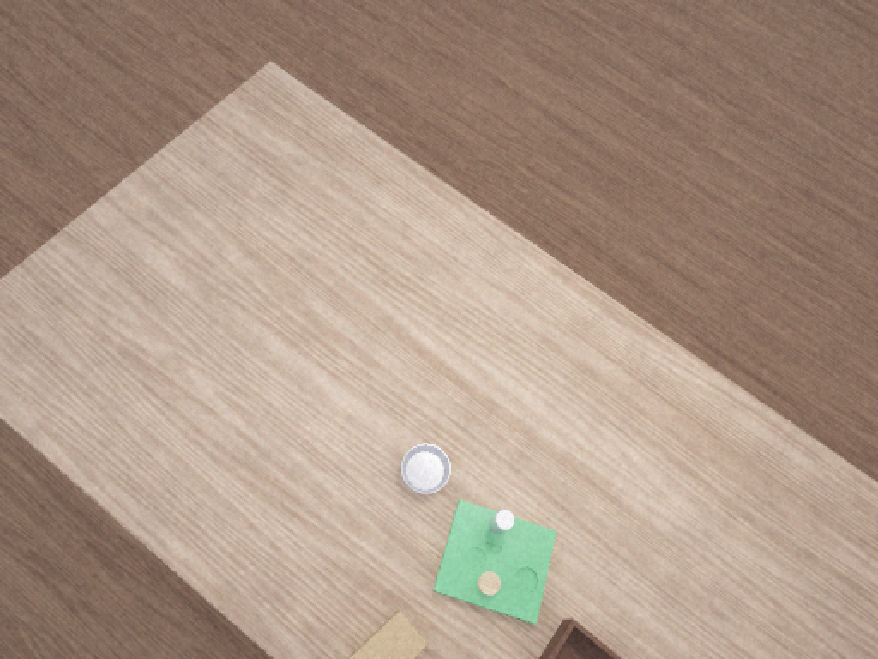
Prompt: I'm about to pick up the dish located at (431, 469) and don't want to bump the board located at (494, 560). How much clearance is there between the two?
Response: 3.1cm

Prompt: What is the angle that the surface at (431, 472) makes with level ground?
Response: 1 deg

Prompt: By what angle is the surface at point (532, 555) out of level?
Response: 0 deg

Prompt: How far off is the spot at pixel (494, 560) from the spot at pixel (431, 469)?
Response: 15.7cm

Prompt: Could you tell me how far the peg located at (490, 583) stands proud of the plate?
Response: 1.2cm

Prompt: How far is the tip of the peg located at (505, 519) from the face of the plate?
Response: 5.8cm

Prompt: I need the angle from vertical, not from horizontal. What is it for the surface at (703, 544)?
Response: 90 deg

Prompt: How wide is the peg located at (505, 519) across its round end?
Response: 2.6cm

